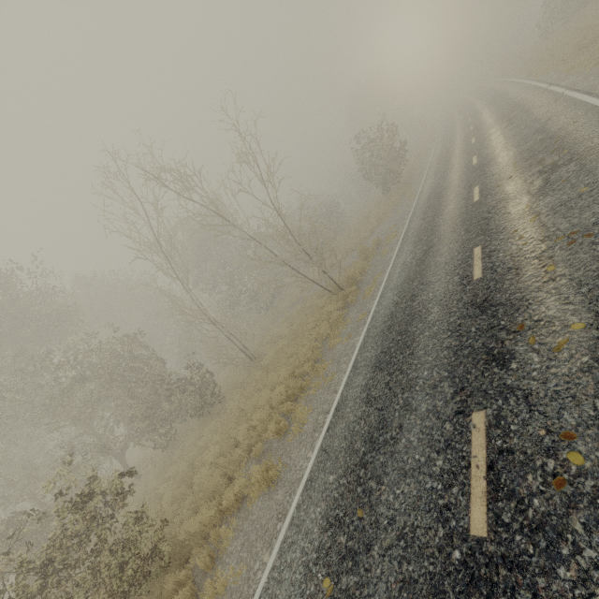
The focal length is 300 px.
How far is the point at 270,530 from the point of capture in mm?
5934

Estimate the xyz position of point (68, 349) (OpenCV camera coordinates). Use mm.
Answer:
(-13817, 2999, 17938)

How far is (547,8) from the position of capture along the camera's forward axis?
25359 mm

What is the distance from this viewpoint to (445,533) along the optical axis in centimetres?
330

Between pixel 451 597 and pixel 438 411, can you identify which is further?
pixel 438 411

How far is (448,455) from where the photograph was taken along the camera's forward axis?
3965 mm

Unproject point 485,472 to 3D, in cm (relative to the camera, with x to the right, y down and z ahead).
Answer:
(215, 200, 346)

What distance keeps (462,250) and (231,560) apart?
9.07 m

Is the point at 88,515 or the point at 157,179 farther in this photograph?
the point at 157,179

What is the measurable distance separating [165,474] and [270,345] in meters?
7.74

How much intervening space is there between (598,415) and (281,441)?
22.9 ft

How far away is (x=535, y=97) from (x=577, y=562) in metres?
19.6

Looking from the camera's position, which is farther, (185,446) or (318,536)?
(185,446)

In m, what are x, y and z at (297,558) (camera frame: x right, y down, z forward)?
(-0.04, 4.03, 4.67)

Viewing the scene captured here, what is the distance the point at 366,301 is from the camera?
38.2 feet

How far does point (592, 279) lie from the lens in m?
4.36

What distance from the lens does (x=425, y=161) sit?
2842 cm

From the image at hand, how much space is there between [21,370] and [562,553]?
18.4m

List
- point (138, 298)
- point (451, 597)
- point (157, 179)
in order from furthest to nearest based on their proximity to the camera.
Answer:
point (138, 298) > point (157, 179) > point (451, 597)

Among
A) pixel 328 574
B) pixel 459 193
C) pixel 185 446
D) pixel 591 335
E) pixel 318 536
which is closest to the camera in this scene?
pixel 591 335

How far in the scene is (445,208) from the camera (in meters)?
12.1

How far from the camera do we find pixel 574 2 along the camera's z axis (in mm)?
23922
